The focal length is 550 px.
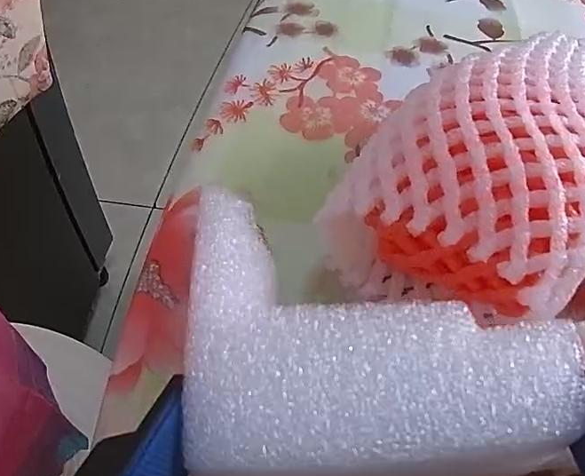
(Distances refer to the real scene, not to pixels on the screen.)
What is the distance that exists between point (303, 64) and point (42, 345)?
232mm

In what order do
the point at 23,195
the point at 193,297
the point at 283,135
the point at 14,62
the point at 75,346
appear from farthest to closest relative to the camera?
the point at 23,195, the point at 14,62, the point at 75,346, the point at 283,135, the point at 193,297

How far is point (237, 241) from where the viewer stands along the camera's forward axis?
0.430ft

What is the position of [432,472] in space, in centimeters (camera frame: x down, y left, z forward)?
(4.7, -2.7, 10.0)

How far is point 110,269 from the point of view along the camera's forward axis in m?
0.92

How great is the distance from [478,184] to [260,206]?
0.09 m

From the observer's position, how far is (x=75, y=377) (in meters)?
0.30

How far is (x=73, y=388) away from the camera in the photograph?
0.30m

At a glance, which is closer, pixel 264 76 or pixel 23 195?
pixel 264 76

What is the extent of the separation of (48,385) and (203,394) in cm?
11.7

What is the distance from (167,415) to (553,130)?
126mm

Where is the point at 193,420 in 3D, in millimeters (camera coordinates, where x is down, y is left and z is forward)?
(36, 21, 105)

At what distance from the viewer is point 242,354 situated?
11.1 centimetres

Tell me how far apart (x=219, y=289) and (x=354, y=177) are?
0.06 metres

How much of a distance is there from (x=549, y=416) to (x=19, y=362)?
165mm

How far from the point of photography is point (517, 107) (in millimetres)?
145

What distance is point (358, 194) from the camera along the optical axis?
157 millimetres

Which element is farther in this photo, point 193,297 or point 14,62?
point 14,62

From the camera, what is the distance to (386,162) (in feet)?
0.51

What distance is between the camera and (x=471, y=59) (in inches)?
6.48

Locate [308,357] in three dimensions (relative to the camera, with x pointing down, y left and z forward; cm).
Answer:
(2.4, -0.3, 10.9)

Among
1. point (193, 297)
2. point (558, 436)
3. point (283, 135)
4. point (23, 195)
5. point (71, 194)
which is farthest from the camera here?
point (71, 194)

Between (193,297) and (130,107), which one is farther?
(130,107)
